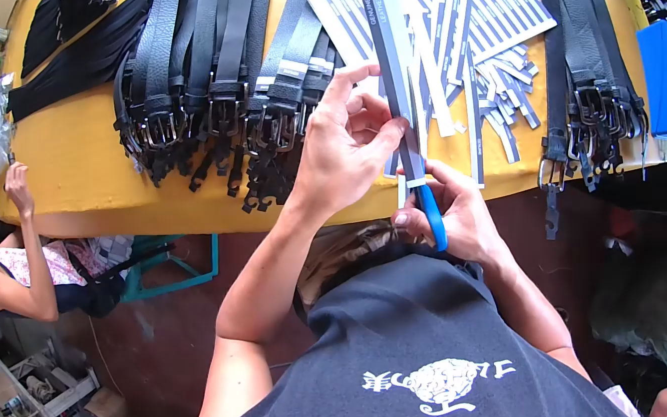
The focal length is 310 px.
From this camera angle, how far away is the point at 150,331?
153.8 cm

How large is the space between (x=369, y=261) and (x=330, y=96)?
0.368 metres

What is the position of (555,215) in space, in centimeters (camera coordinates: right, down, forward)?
(31.6, 1.6, 35.8)

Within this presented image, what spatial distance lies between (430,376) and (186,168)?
46.1 cm

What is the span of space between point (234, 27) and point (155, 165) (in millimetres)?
262

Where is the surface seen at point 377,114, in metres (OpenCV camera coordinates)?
(0.038, -0.083, 0.259)

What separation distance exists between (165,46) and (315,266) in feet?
1.529

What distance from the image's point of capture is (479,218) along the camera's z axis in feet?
0.900

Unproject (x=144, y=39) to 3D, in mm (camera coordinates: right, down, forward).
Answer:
(-316, -268, 377)

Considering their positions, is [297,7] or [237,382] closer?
[237,382]

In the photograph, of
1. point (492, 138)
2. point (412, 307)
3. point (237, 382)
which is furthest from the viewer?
point (492, 138)

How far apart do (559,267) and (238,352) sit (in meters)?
1.759

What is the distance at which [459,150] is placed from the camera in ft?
1.271

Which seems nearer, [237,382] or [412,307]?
[237,382]

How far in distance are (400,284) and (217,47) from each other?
0.440 metres

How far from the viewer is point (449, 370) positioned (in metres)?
0.218

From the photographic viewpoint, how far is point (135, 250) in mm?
888

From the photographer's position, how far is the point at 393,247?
0.543 metres

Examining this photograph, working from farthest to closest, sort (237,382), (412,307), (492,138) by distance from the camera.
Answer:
(492,138) > (412,307) > (237,382)

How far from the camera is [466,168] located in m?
0.389

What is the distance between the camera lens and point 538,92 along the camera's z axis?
0.354 m

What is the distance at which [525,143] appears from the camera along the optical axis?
368 millimetres
